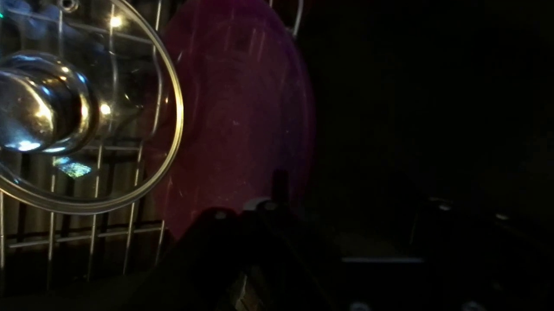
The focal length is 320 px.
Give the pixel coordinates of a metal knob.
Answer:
(39, 103)

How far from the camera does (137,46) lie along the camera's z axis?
0.787 feet

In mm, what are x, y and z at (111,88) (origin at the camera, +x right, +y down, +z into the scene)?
(-121, -49, 229)

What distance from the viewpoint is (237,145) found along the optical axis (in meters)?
0.226

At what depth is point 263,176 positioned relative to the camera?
211mm

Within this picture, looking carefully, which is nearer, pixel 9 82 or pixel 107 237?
pixel 9 82

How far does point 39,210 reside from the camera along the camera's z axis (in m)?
0.257

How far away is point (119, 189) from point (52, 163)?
0.186ft

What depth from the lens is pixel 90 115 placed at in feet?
0.614

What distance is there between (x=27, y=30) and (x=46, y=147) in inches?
3.26

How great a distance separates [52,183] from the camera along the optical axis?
0.817 feet

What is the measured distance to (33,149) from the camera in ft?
0.611

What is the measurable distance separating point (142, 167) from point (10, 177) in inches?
3.64

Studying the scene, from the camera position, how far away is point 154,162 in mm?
274

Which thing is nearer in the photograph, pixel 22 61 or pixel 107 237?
pixel 22 61

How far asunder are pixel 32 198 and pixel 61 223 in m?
0.064

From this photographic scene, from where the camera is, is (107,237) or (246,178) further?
(107,237)

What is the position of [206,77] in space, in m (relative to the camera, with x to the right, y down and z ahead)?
(-0.054, -0.059, 0.234)
